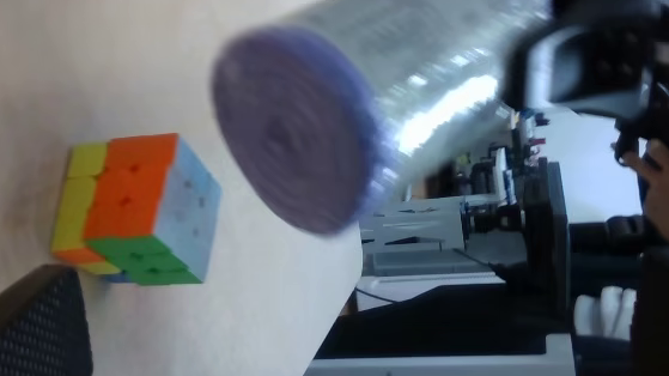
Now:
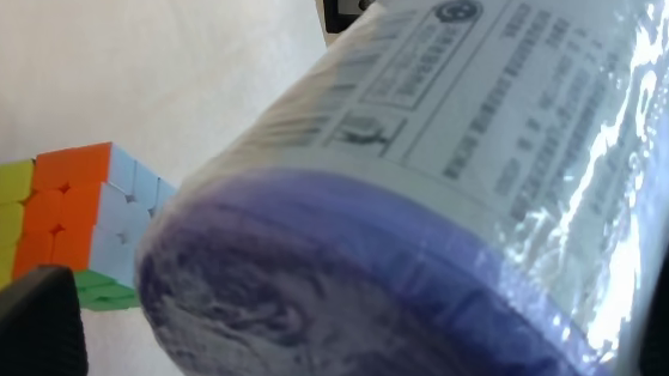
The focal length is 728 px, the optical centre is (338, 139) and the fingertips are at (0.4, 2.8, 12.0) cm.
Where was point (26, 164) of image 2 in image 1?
[101, 146]
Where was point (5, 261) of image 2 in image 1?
[76, 225]
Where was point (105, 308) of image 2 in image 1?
[151, 282]
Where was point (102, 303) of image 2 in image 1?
[150, 276]
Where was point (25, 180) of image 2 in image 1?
[99, 158]
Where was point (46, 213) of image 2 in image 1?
[116, 188]
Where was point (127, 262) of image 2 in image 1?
[180, 238]
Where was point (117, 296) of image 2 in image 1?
[166, 269]
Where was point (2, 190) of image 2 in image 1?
[78, 166]
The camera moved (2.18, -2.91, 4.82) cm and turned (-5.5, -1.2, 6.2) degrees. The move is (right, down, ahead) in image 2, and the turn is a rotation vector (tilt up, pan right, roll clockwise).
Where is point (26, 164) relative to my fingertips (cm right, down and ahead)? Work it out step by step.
Same point in image 1: (101, 146)
Lens distortion: small
With the camera's turn undone = (101, 146) rotated by (5.5, 1.2, -6.2) degrees = (116, 101)
Shift in x = 116 - 26 = 90 px
Pixels from centre = 116 - 338 = -222 px
Depth = (focal length · move right - pixels from centre · move ahead) / shift = (728 · 2.18 - (-222) · 4.82) / 90 = (1587.04 - (-1070.04)) / 90 = 2657.08 / 90 = 29.5 cm
Right of the camera ≈ -12.5 cm
Down from the camera ≈ 1.0 cm
Offset = (right, down, depth) - fingertips = (-12.5, 1.0, 29.5) - (0.4, 2.8, 12.0) = (-12.9, -1.8, 17.5) cm
Between the fingers? no
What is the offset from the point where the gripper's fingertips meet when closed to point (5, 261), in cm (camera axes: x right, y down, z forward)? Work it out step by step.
Same point in image 1: (76, 225)
Lens distortion: small
With the camera's turn undone = (76, 225) rotated by (5.5, 1.2, -6.2) degrees = (102, 181)
Shift in x = 102 - 5 = 97 px
Pixels from centre = 102 - 338 = -236 px
Depth = (focal length · move right - pixels from centre · move ahead) / shift = (728 · 2.18 - (-236) · 4.82) / 97 = (1587.04 - (-1137.52)) / 97 = 2724.56 / 97 = 28.1 cm
Right of the camera ≈ -12.7 cm
Down from the camera ≈ 4.7 cm
Offset = (right, down, depth) - fingertips = (-12.7, 4.7, 28.1) - (0.4, 2.8, 12.0) = (-13.1, 1.9, 16.1) cm
Between the fingers? no
